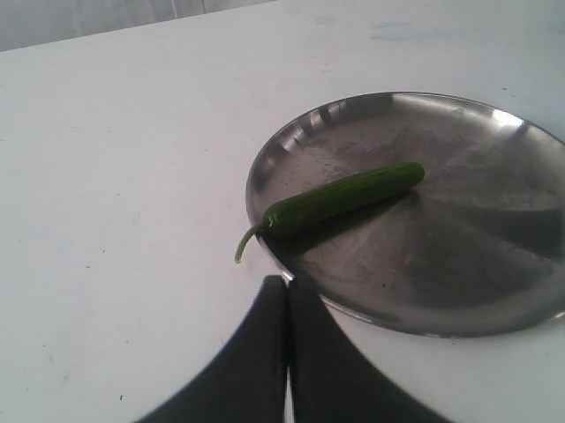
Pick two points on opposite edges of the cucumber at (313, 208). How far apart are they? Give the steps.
Real size ≈ 14.5 cm
Opposite edges: (242, 239), (418, 163)
Size in the image = √((418 − 242)² + (239 − 163)²) = 192 px
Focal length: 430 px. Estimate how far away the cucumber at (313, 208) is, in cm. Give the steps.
Distance = focal length × real size ÷ size in the image = 430 × 14.5 ÷ 192 = 32.5 cm
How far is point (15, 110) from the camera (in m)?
0.492
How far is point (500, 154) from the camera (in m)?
0.351
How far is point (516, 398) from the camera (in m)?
0.216
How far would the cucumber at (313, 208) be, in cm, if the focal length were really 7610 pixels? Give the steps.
Distance = focal length × real size ÷ size in the image = 7610 × 14.5 ÷ 192 = 574.7 cm
